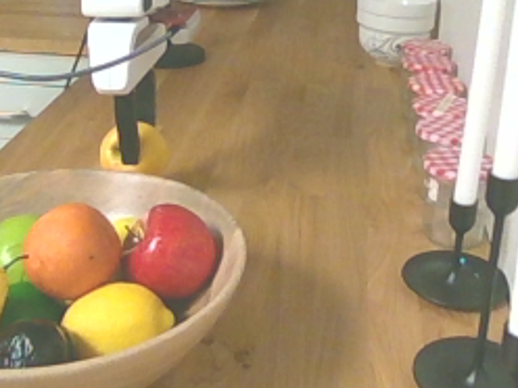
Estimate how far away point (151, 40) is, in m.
0.944
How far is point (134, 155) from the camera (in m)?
0.931
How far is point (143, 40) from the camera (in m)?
0.907
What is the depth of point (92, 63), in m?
0.841
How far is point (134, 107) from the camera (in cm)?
90.5
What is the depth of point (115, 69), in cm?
84.0
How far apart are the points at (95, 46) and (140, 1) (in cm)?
6.6
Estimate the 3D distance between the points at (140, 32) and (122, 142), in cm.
12.7
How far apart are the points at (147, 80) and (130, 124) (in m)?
0.082
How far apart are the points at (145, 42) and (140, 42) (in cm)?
1.7
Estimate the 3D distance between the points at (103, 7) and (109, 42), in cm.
3.7
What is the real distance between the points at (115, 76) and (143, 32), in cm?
9.1
